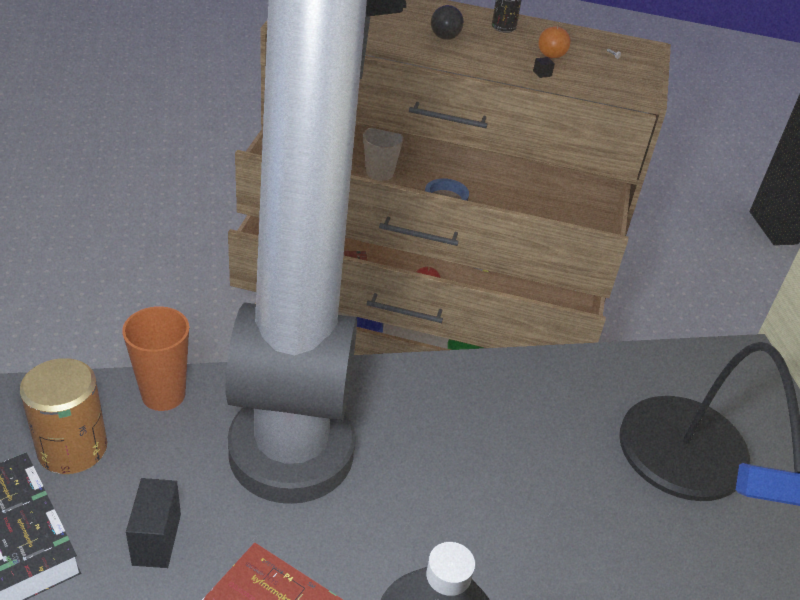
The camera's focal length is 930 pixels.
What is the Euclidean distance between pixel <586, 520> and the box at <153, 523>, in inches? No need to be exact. 18 inches
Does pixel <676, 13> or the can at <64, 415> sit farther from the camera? pixel <676, 13>
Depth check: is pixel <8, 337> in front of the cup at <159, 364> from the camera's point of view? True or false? false
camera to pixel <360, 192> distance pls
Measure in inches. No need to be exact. 71 inches
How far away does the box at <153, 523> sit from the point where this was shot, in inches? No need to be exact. 35 inches
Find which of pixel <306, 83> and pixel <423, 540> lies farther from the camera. pixel <423, 540>
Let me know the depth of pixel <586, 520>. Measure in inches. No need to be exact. 40 inches
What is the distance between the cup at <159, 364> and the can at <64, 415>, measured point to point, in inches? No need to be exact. 5 inches
